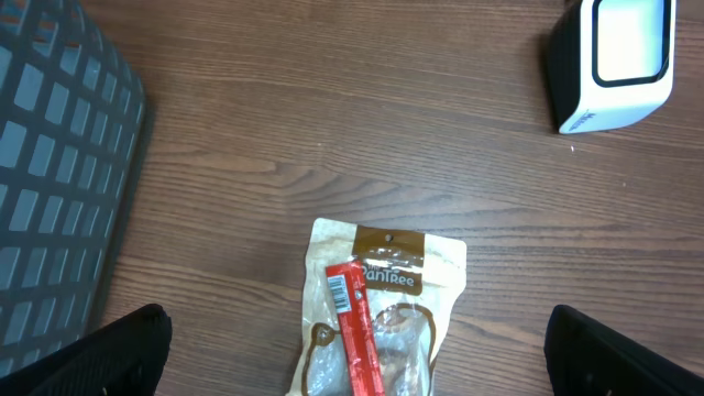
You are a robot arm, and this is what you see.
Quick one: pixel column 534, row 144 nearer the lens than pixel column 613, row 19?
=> Nope
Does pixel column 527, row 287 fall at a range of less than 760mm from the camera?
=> Yep
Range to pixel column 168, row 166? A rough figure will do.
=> Somewhere near 373mm.
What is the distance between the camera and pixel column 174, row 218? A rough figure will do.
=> Roughly 364mm from the viewpoint.
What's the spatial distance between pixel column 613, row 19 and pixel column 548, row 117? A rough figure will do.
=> approx 103mm
